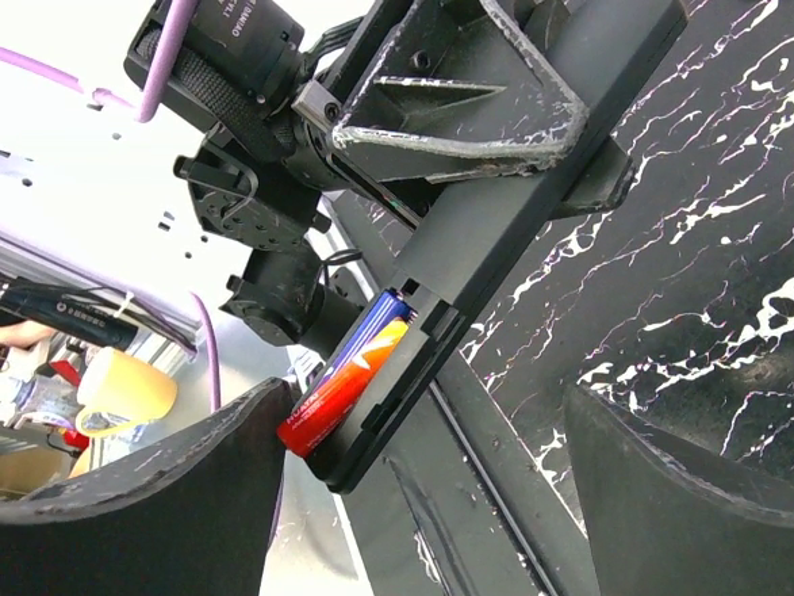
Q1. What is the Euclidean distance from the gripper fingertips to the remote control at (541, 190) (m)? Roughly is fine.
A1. 0.06 m.

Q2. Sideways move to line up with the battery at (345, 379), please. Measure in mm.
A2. Probably 22 mm left.

